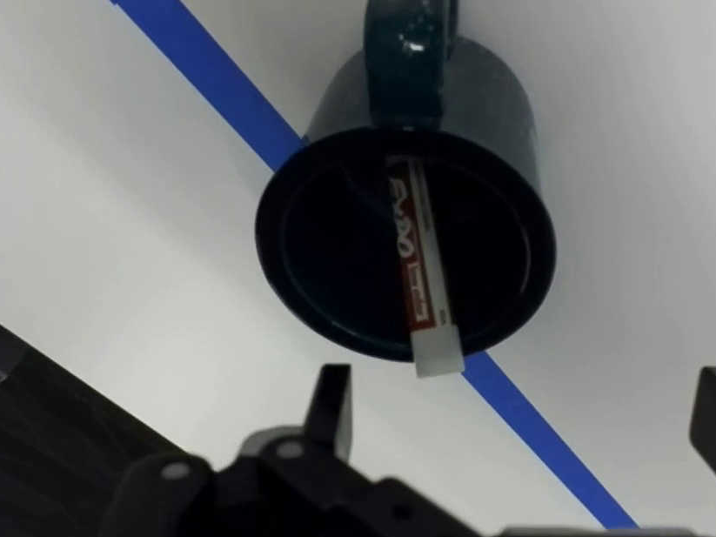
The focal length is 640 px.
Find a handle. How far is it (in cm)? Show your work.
Position in the image: (409, 64)
Edges: (364, 64), (444, 64)
Size in pixels = 444 − 364 = 80 px
Physical size ≈ 2.4 cm
Distance = focal length × physical size / size in pixels = 640 × 2.4 / 80 = 19.2 cm
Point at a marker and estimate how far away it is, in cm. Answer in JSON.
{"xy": [424, 271], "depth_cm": 23.6}
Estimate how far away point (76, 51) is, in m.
0.283
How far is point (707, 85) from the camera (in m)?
0.262
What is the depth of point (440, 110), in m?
0.197
